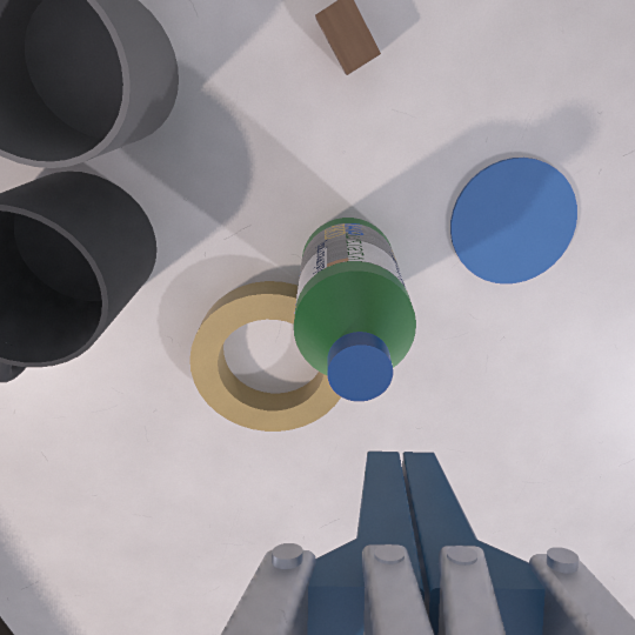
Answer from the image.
Query: how far from the block at x=347, y=34 are the gripper tips right now
Give it in millimeters.
Result: Something like 253 mm.
Query: how far from the mug at x=41, y=274 are the gripper tips right now
Give it in millimeters.
Result: Something like 333 mm.
Query: how far from the coaster at x=513, y=220 are the gripper tips right now
Give it in millimeters.
Result: Something like 278 mm.
Query: how far from the roll of tape at x=229, y=387 are the gripper tips right now
Give it in millimeters.
Result: Something like 286 mm.
